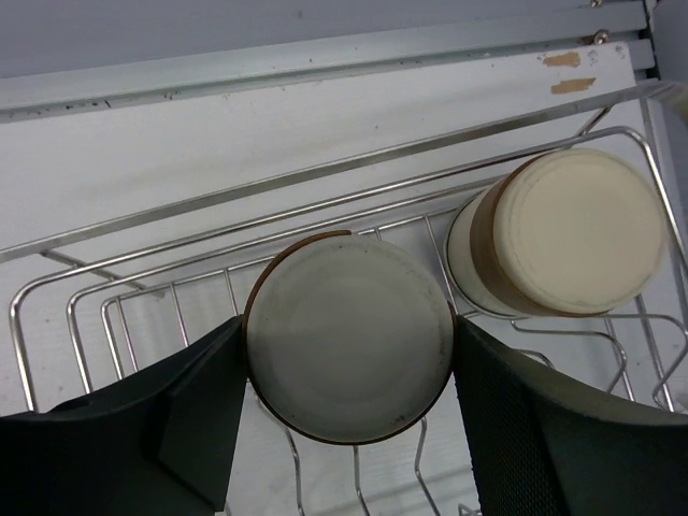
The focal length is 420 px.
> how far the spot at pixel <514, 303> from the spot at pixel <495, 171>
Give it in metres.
0.122
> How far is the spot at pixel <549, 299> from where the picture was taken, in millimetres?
160
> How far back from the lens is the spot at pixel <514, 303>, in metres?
0.180
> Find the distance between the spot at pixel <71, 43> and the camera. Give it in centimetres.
25.3
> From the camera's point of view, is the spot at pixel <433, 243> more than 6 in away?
yes
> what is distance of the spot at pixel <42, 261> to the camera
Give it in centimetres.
25.4
